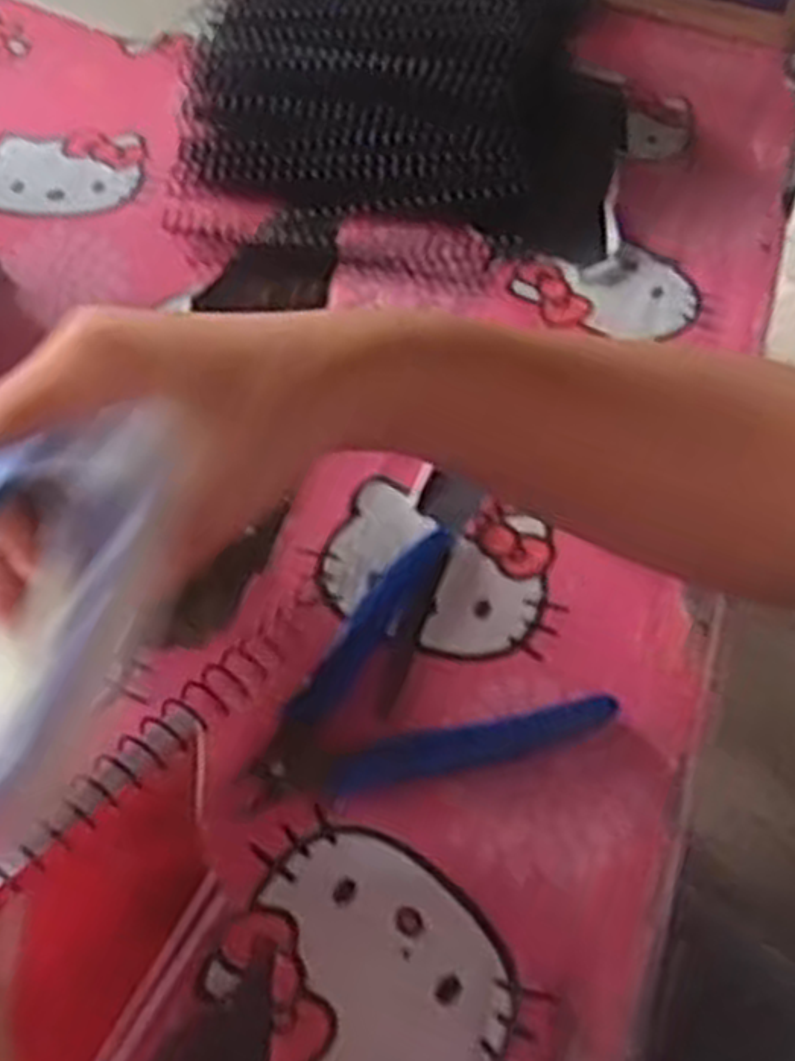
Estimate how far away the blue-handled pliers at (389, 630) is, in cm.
40.0
